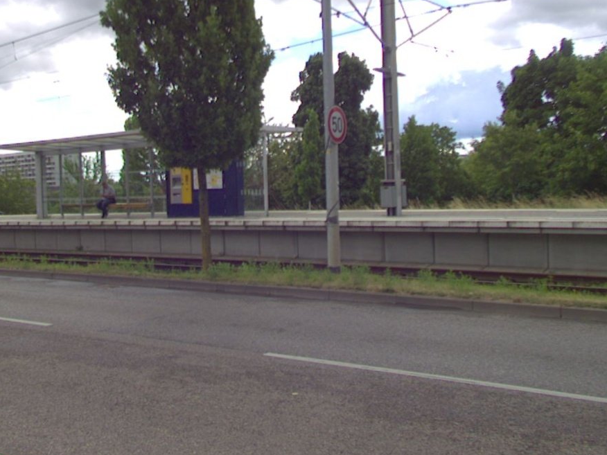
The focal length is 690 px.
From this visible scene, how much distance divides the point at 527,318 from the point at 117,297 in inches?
233

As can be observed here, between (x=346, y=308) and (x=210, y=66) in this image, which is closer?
(x=346, y=308)

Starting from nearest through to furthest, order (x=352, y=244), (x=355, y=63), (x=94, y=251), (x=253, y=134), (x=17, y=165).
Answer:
1. (x=253, y=134)
2. (x=352, y=244)
3. (x=94, y=251)
4. (x=355, y=63)
5. (x=17, y=165)

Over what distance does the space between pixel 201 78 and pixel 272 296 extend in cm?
396

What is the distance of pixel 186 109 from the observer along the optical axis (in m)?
11.8

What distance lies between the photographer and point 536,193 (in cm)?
3912

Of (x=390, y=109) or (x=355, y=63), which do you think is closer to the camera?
(x=390, y=109)

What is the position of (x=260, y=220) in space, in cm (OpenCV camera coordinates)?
(-129, -20, 2010)

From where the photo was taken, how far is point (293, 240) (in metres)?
18.3

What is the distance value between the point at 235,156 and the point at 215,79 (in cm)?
141

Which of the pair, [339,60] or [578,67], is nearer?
[578,67]

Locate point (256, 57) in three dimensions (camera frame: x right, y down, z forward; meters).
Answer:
(-0.89, -3.09, 12.77)

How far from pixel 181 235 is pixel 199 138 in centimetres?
847

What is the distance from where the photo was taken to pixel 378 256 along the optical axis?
56.6 ft

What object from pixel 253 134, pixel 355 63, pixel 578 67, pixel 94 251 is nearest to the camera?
pixel 253 134

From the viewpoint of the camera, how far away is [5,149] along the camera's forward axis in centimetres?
2424

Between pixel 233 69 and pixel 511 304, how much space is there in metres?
6.22

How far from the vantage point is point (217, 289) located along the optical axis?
435 inches

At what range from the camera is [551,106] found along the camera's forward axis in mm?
39909

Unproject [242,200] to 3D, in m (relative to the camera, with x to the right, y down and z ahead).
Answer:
(-1.98, -0.84, 21.97)

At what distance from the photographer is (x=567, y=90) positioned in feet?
125

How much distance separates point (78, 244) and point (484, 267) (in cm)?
1308

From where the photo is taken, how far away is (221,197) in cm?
2142
